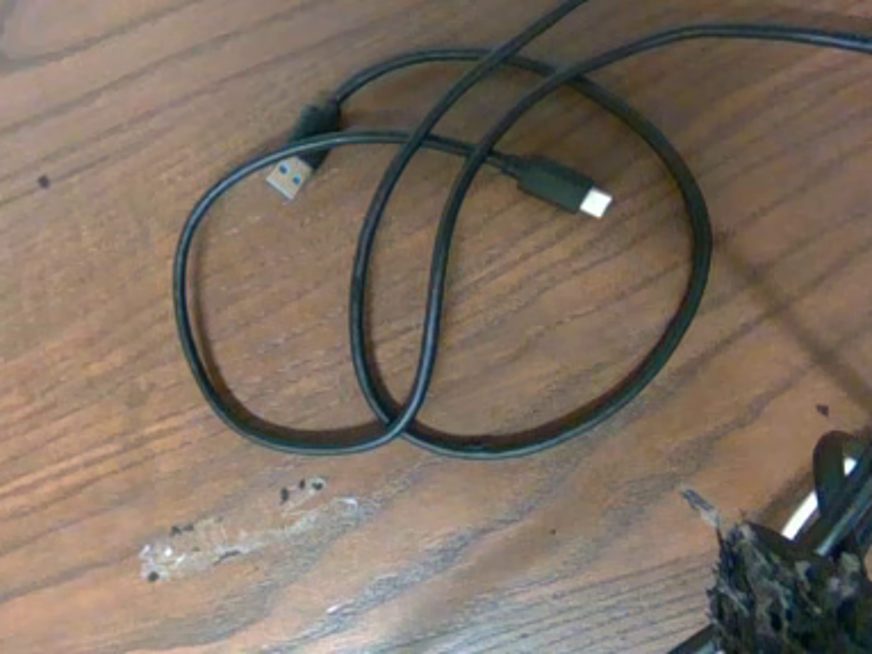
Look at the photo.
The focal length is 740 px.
[request] My fingers vs the black coil at <438, 270>: how far apart, left to right in millimeters? A rough figure will do. Tell me briefly.
[reply] 33 mm to the right, approximately.
